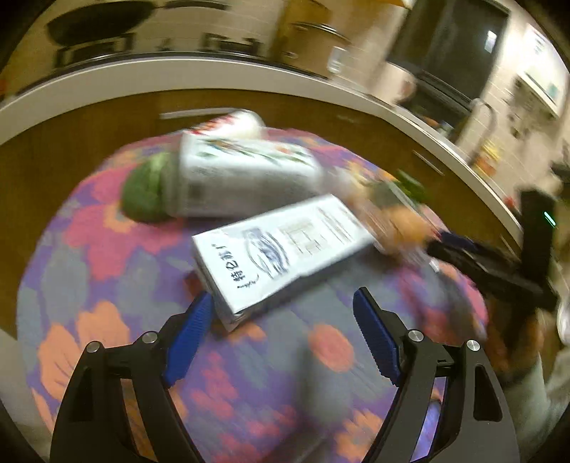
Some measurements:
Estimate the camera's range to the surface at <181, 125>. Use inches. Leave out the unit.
12.3
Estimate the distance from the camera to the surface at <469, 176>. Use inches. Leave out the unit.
22.6
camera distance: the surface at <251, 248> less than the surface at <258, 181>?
Yep.
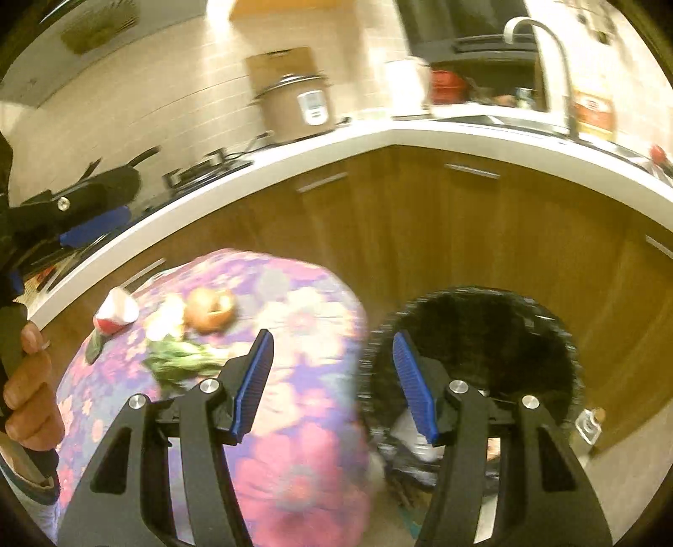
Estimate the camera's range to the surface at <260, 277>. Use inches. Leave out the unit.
13.9
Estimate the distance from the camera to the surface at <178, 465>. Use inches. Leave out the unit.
6.0
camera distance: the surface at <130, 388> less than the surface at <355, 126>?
Yep.
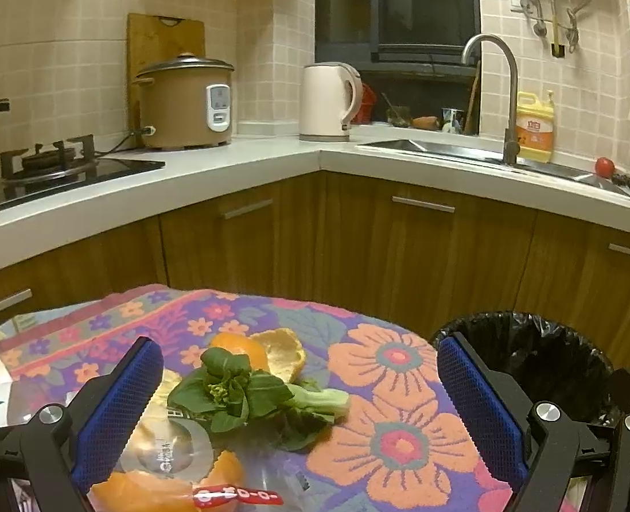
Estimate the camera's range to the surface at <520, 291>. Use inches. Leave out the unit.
26.9
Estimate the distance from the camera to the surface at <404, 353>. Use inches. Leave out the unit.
11.8
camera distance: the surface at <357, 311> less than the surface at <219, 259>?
Nope.
